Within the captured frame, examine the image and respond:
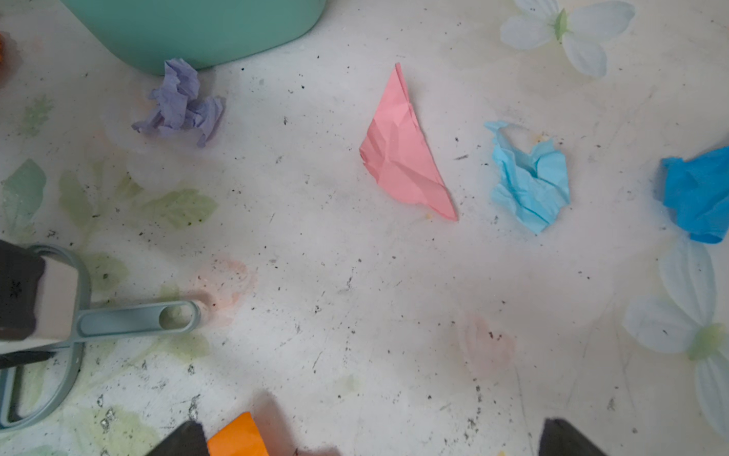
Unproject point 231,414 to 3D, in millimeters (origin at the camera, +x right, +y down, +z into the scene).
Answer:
(-79, 105, 205)

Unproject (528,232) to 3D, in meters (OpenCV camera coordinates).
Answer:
(0.112, 0.004, 0.233)

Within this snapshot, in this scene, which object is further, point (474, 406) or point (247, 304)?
point (247, 304)

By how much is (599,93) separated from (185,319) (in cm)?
33.5

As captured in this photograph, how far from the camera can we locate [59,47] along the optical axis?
0.968ft

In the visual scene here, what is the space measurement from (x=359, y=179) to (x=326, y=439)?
15.7cm

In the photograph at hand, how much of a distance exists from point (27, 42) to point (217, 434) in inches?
13.24

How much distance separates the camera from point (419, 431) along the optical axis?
0.20 meters

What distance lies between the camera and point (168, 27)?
24.0cm

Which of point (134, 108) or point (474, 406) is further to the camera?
point (134, 108)

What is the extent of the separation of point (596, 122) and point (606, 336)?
0.15 m

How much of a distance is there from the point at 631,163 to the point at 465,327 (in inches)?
6.59

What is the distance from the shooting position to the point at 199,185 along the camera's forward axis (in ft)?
0.83

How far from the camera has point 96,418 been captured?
0.21 meters

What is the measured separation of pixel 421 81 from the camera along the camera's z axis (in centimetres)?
27.3

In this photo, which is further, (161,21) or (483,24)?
(483,24)

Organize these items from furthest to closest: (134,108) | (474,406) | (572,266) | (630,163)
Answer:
(134,108) > (630,163) > (572,266) > (474,406)

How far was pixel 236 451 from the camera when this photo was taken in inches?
7.27

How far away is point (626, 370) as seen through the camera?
20.4 centimetres

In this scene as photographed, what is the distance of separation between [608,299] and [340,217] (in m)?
0.18

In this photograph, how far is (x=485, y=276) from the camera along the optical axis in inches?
8.84

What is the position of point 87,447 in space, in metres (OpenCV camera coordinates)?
(-0.164, 0.122, 0.203)

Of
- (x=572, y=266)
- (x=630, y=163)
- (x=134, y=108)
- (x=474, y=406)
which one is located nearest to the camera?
(x=474, y=406)
